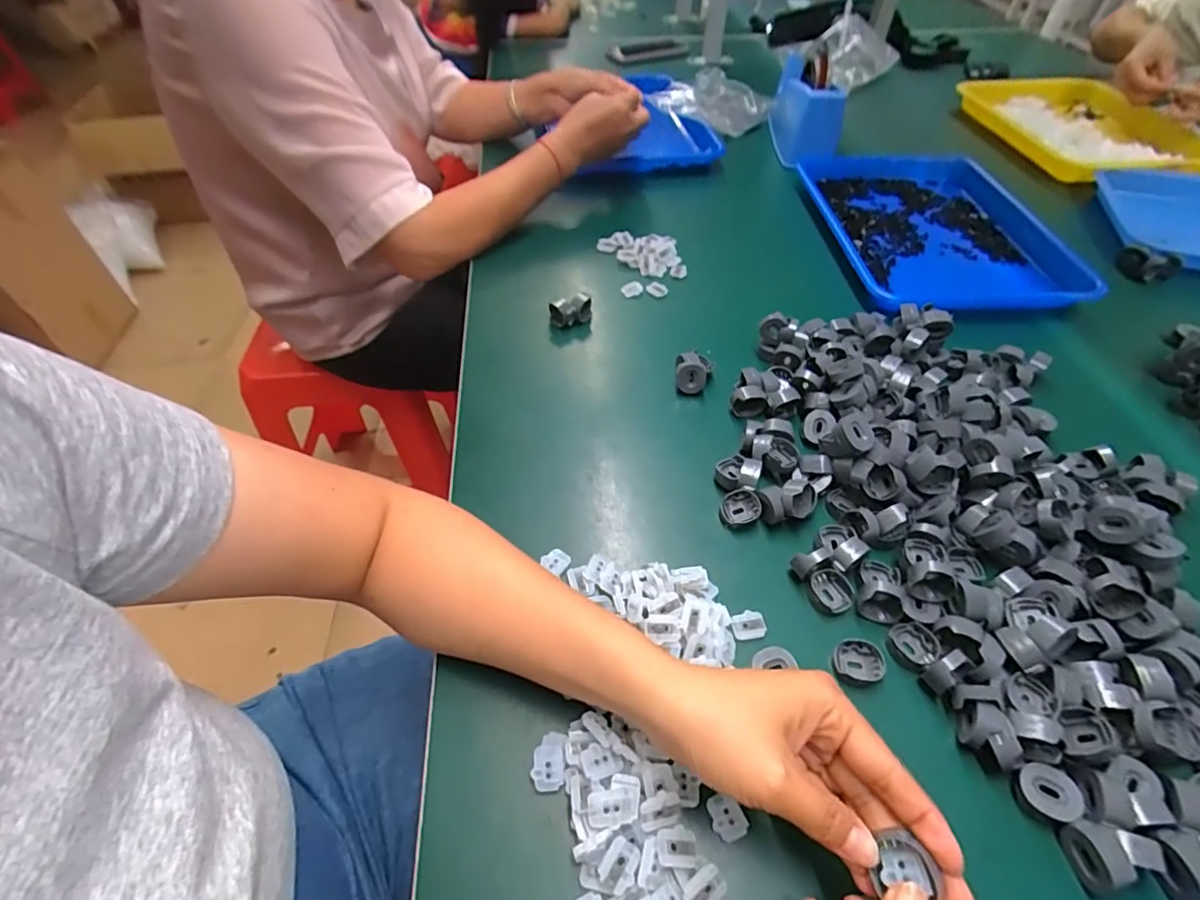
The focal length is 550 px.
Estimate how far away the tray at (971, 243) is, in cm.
65.9
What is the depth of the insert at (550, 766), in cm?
30.6
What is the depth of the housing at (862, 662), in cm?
34.1
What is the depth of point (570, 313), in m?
0.550
